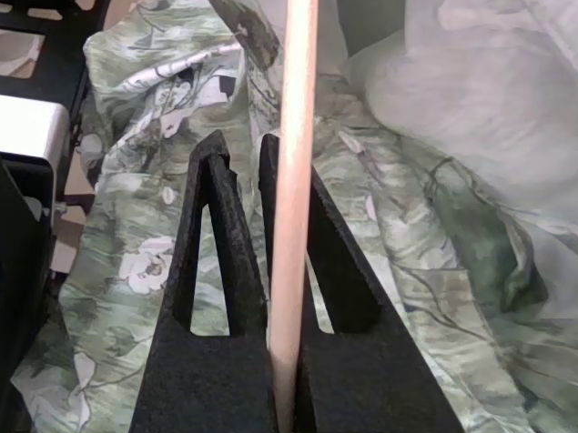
**Question:** Determine whether the spot at (5,421) or the spot at (109,414) is closer to the camera.
**Answer:** the spot at (109,414)

**Question:** I want to know how far the spot at (62,9) is from the camera. Give it in m.
**Answer:** approximately 0.496m

**Question:** From this vantage point, how far off is the spot at (140,84)? Give it in m.
**Answer:** approximately 0.428m

**Question:** Could you check if the spot at (497,397) is closer to the camera than 0.48m?
**Answer:** yes

**Question:** How far away does the spot at (187,370) sit from the point where this was shot? Give it in m.
**Answer:** approximately 0.080m

**Question:** Depth to the spot at (143,192), please. Give it in m.
**Answer:** approximately 0.400m

**Question:** Not the pixel distance, the real one: how far is the spot at (62,9) from the spot at (140,84)? Give it in m.
**Answer:** approximately 0.145m

